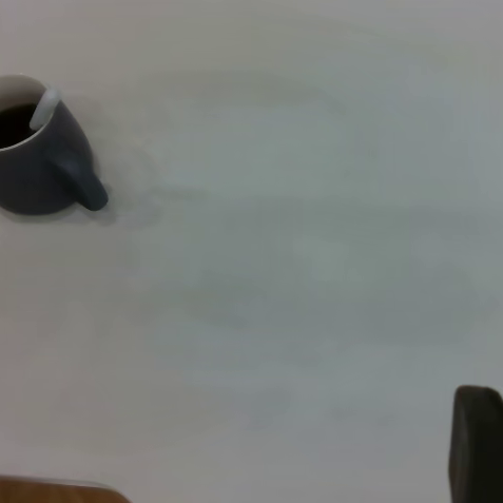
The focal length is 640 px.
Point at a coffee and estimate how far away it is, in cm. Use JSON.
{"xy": [5, 129], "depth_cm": 49.7}
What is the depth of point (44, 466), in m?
0.44
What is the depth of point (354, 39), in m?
0.64
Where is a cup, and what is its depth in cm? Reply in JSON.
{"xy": [38, 175], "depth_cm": 49.3}
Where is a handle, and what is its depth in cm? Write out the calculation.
Pixel: (84, 186)
Endpoints: (69, 189), (93, 173)
Span in pixels = sqrt((93 - 69)**2 + (189 - 173)**2) = 29 px
True span ~ 2.3 cm
Depth = focal length * true span / span in pixels = 640 * 2.3 / 29 = 50.8 cm
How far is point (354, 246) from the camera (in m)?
0.53
